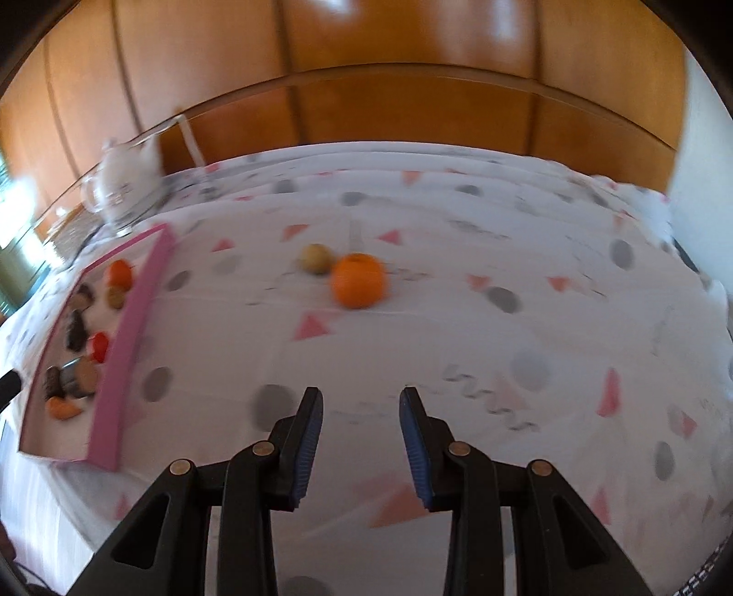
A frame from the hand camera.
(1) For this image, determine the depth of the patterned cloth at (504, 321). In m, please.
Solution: 0.188 m
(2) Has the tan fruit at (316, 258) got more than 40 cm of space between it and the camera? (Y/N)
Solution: N
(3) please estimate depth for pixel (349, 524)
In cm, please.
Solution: 11.3 cm
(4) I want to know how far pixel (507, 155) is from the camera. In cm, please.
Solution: 35.3 cm
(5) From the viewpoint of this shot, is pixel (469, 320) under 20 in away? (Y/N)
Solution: Y
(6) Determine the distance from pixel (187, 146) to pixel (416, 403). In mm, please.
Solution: 620 mm
